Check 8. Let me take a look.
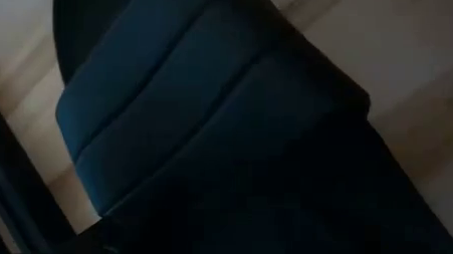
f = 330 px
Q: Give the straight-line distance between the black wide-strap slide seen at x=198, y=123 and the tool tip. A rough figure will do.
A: Around 3 centimeters to the black wide-strap slide seen at x=198, y=123.
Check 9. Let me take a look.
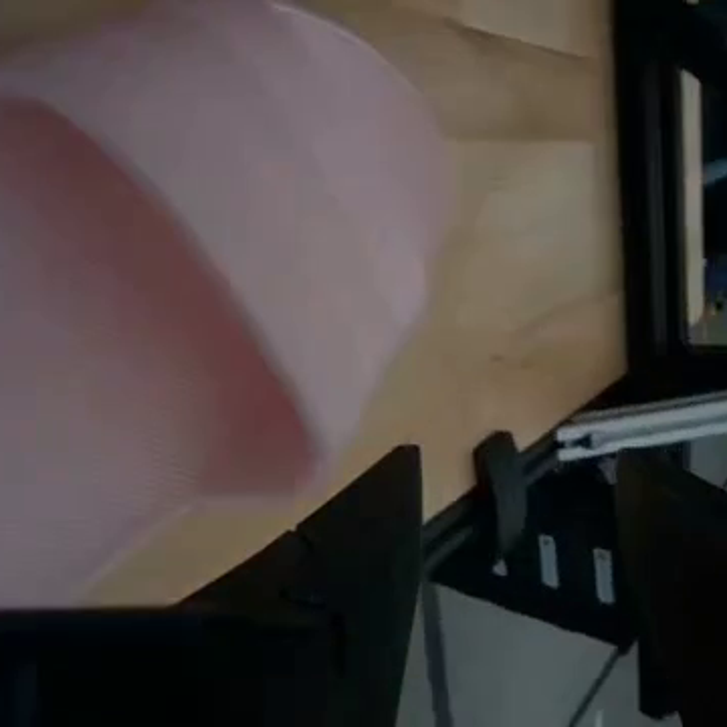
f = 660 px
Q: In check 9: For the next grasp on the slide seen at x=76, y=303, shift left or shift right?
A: Left, I think.
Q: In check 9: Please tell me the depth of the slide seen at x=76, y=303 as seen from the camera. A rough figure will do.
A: The depth is 12 centimeters.
